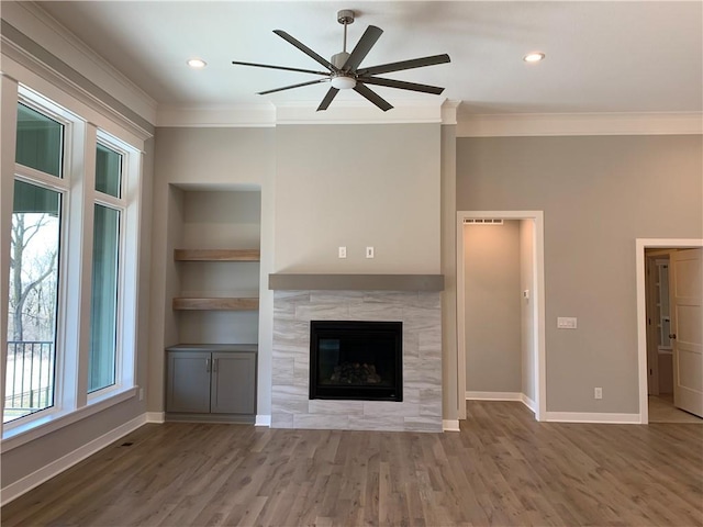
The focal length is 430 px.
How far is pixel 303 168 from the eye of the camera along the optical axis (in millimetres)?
4590

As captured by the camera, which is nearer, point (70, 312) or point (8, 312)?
point (8, 312)

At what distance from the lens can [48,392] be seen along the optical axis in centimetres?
339

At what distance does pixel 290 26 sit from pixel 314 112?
1358 millimetres

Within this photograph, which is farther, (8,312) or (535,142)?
(535,142)

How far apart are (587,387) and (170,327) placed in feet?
15.4

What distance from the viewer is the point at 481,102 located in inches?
180

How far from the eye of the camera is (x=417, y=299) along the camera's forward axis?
447cm

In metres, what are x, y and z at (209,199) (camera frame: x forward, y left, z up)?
(5.24, 1.74, 0.79)

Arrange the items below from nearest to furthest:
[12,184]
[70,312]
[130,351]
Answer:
[12,184] < [70,312] < [130,351]

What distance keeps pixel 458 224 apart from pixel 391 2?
8.44 ft

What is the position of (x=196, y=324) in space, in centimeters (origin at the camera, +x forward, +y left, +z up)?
(515, 187, -73)

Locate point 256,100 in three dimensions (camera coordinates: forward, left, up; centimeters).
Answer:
(460, 102, 175)

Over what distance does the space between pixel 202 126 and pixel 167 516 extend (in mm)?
3816

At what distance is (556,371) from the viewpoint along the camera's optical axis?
477 centimetres

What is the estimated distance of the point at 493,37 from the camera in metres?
3.36

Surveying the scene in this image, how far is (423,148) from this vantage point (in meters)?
4.53

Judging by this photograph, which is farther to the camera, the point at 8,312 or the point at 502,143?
the point at 502,143

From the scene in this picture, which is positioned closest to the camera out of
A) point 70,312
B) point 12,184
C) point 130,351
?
point 12,184

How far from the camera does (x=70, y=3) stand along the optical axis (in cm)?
299

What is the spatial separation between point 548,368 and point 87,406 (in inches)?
181

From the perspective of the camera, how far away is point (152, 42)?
3475mm

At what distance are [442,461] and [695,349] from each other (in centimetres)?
359
